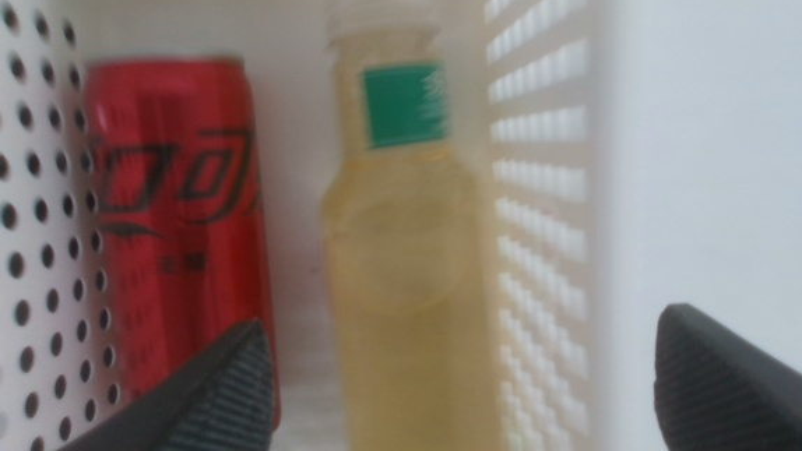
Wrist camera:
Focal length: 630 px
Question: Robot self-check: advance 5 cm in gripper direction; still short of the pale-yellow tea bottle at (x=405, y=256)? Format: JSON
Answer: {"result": true}

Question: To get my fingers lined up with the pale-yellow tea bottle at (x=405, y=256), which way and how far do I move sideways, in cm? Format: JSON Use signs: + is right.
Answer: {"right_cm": -1.8}

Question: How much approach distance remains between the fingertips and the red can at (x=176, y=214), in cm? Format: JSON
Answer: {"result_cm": 8.8}

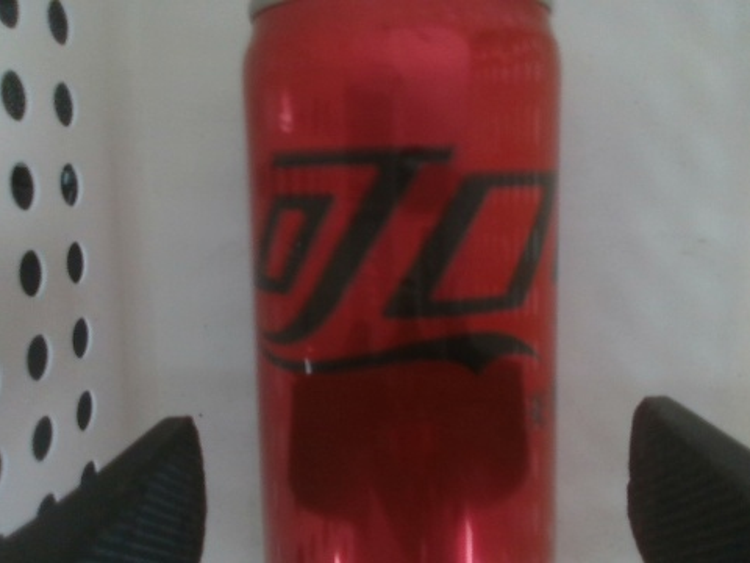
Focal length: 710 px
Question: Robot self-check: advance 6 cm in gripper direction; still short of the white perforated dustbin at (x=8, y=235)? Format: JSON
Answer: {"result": false}

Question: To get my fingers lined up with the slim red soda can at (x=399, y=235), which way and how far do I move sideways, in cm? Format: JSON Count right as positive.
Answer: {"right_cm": -0.5}

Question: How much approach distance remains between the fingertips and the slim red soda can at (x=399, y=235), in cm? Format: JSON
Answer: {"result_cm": 1.6}

